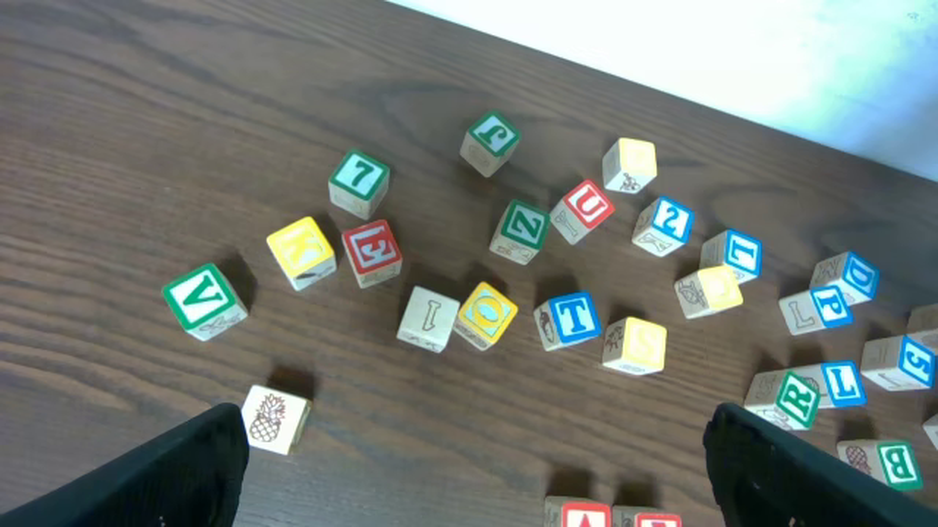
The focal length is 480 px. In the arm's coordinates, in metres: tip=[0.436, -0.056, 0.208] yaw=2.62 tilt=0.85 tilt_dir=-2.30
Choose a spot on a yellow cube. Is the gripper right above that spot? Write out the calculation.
Yellow cube: at (487, 312)
Spot straight below the gripper: (388, 441)
Error right in the picture ≈ 0.053 m
Error up in the picture ≈ 0.076 m
Picture right, in the arm's axes = (cos(yaw), sin(yaw)) = (cos(2.62), sin(2.62)) = (-0.867, 0.498)
Picture up, in the arm's axes = (-sin(yaw), cos(yaw)) = (-0.498, -0.867)
Move = error right × picture right + error up × picture up = 0.053 × (-0.867, 0.498) + 0.076 × (-0.498, -0.867) = (-0.084, -0.039) m
Target = tip + move = (0.436, -0.056) + (-0.084, -0.039) = (0.352, -0.095) m
Length of the move = √((-0.084)² + (-0.039)²) = 0.093 m
Lined up (within 0.02 m)? 0.093 ≥ 0.02, so no
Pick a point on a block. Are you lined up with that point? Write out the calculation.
Block: at (200, 294)
Spot straight below the gripper: (388, 441)
Error right in the picture ≈ -0.112 m
Error up in the picture ≈ 0.075 m
Picture right, in the arm's axes = (cos(yaw), sin(yaw)) = (cos(2.62), sin(2.62)) = (-0.867, 0.498)
Picture up, in the arm's axes = (-sin(yaw), cos(yaw)) = (-0.498, -0.867)
Move = error right × picture right + error up × picture up = -0.112 × (-0.867, 0.498) + 0.075 × (-0.498, -0.867) = (0.060, -0.121) m
Target = tip + move = (0.436, -0.056) + (0.060, -0.121) = (0.496, -0.177) m
Length of the move = √(0.060² + (-0.121)²) = 0.135 m
Lined up (within 0.02 m)? 0.135 ≥ 0.02, so no
